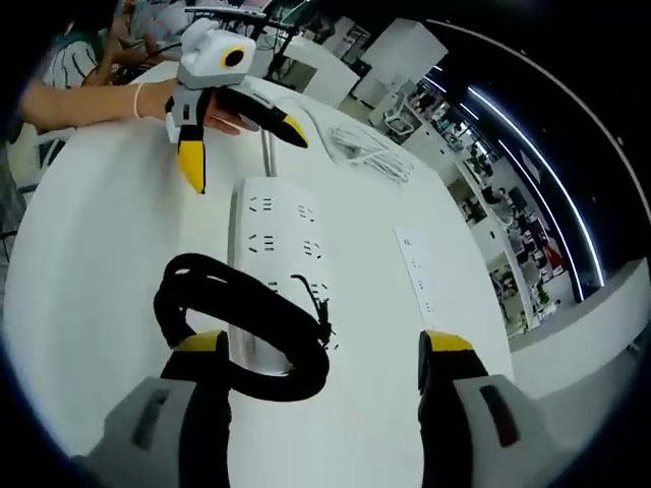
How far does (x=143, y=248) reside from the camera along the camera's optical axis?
5.80 inches

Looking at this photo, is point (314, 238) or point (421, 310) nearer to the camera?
point (314, 238)

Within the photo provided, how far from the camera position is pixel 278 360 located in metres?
0.14

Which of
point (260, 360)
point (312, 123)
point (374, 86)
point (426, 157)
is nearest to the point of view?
point (260, 360)

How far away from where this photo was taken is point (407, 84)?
2.77m

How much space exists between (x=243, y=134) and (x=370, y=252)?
274mm

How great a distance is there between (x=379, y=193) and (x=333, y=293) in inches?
10.53

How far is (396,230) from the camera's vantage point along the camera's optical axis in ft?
1.27

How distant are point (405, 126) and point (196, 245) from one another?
3.31 metres

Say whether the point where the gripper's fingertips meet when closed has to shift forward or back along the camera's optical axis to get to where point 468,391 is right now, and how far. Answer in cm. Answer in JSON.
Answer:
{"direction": "back", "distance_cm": 7.7}

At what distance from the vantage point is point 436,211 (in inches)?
23.20

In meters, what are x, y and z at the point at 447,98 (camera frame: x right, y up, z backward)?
(2.914, 3.440, -3.606)

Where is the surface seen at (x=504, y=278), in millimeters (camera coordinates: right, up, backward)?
(3554, -696, -3101)

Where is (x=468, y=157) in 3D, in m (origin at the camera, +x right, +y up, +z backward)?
(2.945, 1.756, -3.410)

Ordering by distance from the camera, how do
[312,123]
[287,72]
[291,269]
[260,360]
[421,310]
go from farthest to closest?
[287,72], [312,123], [421,310], [291,269], [260,360]

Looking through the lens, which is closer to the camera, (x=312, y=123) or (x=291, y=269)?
(x=291, y=269)

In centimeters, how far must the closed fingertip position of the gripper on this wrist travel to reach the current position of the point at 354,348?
11.1

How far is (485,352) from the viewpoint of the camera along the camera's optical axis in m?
0.38

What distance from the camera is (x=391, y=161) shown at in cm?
47.0

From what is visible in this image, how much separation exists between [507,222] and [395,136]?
215.0cm

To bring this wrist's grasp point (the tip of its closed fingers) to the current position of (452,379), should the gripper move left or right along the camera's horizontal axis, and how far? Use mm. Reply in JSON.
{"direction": "right", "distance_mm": 41}

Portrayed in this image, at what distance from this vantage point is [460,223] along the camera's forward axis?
71.4cm

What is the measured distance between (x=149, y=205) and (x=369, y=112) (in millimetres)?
4407

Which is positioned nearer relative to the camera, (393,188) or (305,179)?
(305,179)

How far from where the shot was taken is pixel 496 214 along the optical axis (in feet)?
7.38

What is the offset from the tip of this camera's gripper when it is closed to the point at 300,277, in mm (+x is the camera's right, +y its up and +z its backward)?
(-33, 24, -66)

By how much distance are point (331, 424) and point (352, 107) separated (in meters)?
4.08
